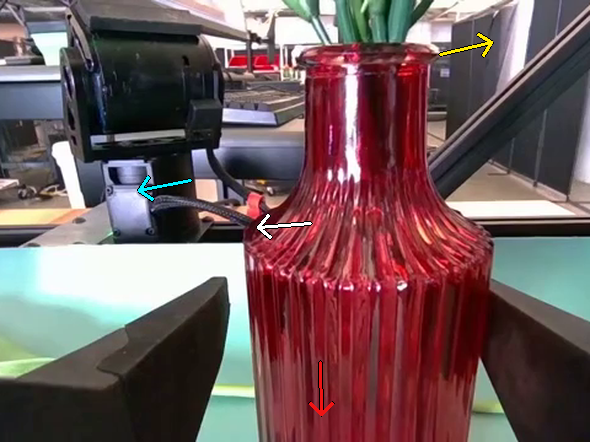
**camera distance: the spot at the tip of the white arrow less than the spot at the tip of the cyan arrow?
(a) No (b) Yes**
b

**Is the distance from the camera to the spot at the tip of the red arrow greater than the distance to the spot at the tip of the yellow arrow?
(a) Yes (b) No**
b

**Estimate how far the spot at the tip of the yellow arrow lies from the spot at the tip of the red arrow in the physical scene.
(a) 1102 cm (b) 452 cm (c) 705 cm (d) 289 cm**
b

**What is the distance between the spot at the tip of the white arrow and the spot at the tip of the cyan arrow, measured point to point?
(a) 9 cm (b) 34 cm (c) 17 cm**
c

